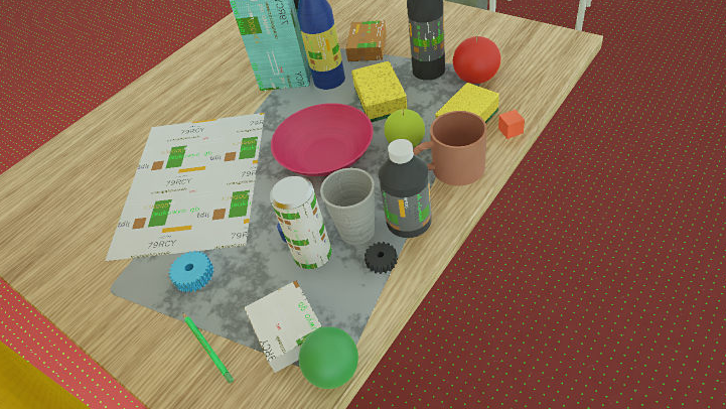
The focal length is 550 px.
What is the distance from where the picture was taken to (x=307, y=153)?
0.88 meters

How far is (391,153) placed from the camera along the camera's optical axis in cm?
65.9

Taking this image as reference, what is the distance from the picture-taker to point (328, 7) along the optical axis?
35.36 inches

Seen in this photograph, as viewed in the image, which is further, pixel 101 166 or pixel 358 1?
pixel 358 1

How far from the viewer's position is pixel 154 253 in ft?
2.60

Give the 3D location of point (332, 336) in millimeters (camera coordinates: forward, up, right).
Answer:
(594, -144, -33)

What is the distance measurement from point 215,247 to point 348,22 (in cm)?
59.6

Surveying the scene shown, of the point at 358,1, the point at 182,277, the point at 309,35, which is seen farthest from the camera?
the point at 358,1

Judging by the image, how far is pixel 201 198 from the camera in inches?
33.57

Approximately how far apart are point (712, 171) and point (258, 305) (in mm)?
1818

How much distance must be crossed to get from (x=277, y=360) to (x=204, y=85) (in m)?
0.63

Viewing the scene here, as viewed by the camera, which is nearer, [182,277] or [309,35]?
[182,277]

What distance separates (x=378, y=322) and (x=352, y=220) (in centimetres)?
13.2

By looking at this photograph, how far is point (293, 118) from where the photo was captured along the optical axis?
2.938 feet

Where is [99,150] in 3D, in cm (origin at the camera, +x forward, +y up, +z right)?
(97.0, 9.6, -46.9)

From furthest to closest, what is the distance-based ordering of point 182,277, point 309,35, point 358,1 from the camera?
point 358,1 → point 309,35 → point 182,277

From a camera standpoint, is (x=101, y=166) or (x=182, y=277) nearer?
(x=182, y=277)

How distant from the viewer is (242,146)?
92.2cm

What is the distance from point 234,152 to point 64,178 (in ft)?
0.97

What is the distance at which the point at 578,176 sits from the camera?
6.393ft

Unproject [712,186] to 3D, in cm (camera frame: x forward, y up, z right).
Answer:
(183.9, 6.0, 118.3)

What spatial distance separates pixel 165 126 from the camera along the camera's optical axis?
3.241 feet

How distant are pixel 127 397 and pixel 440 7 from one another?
142.9 centimetres
